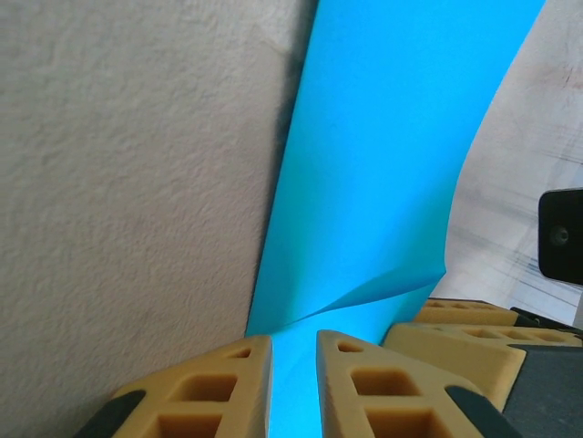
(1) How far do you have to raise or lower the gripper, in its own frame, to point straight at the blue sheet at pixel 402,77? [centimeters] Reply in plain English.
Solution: The up/down move of the end effector in its own frame that lines it up with the blue sheet at pixel 402,77 is 6 cm up.
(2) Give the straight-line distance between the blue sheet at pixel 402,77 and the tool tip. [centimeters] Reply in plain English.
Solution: The gap between the jaw tips and the blue sheet at pixel 402,77 is about 7 cm.
